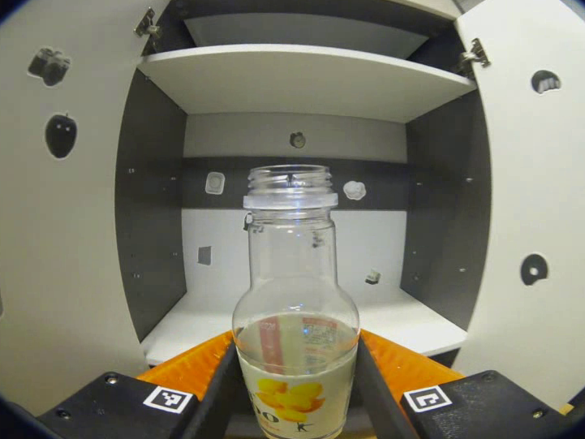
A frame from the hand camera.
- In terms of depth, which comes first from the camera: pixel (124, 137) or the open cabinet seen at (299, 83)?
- pixel (124, 137)
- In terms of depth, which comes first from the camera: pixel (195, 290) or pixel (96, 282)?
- pixel (96, 282)
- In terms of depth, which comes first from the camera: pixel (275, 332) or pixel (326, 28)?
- pixel (275, 332)
